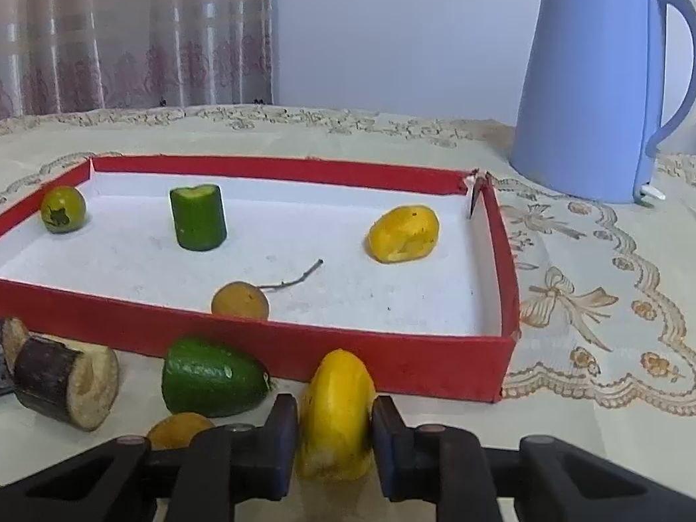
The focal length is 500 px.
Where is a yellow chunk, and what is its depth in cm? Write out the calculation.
Position in the image: (405, 234)
Edge pixels: (365, 237), (439, 231)
Apparent span = √((439 − 365)² + (237 − 231)²) = 74 px
Real span ≈ 4.4 cm
Depth = focal length × real span ÷ apparent span = 500 × 4.4 ÷ 74 = 29.7 cm
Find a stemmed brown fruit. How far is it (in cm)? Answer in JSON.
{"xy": [240, 301], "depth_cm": 22.0}
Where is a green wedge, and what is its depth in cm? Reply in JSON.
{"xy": [212, 377], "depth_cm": 17.7}
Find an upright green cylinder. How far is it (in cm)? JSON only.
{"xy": [197, 218], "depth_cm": 29.1}
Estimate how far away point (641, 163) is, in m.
0.390
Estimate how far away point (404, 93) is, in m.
1.189
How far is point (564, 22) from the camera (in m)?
0.367
